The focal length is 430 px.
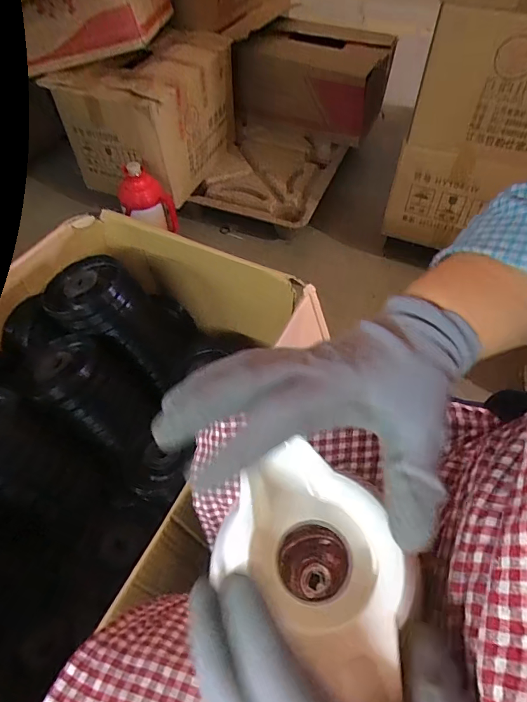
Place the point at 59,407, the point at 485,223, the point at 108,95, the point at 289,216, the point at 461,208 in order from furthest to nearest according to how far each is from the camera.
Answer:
the point at 289,216 > the point at 461,208 > the point at 108,95 > the point at 59,407 > the point at 485,223

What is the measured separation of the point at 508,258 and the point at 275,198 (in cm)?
172.0

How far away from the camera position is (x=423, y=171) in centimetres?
153.2

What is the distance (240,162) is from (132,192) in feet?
2.31

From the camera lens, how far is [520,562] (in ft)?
0.61

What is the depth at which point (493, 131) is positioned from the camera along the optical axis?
138.3cm

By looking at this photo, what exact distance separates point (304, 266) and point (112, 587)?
4.962 ft

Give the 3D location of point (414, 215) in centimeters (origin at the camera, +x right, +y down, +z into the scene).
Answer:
(56.4, -50.5, 160.6)

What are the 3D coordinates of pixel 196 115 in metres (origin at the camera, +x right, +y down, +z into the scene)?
(-0.253, -0.887, 1.627)

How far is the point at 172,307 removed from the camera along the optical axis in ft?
3.00

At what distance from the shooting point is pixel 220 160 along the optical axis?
6.279 feet

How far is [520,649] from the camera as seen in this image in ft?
0.56

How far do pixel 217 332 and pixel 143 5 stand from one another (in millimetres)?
1364

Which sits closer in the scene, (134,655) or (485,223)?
(485,223)

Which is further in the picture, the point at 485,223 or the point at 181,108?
the point at 181,108

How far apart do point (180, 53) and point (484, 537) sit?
5.977 feet

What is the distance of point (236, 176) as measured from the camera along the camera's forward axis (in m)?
1.92

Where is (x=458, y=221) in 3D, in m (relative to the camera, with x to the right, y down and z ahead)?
(0.713, -0.474, 1.574)

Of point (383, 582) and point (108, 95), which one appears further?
point (108, 95)

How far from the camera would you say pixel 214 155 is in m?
1.87

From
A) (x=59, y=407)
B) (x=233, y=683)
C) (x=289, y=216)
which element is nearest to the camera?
(x=233, y=683)

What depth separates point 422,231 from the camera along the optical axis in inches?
64.22

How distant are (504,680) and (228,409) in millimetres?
158
